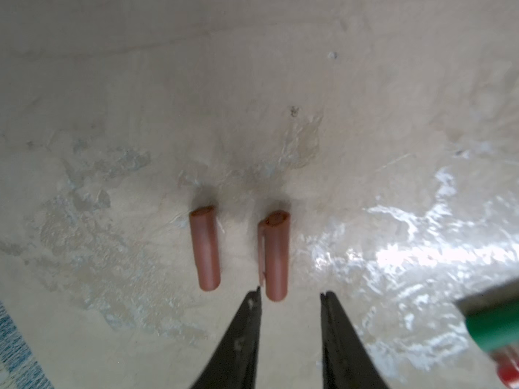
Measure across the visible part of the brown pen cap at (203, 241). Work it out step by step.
Actual size ≈ 4.2 cm
Edge pixels: (201, 207), (208, 290)
Size in pixels = sqrt((208 - 201)^2 + (290 - 207)^2) = 83 px
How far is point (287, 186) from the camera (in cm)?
11.1
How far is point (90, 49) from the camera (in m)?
0.108
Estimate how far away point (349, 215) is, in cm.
11.1
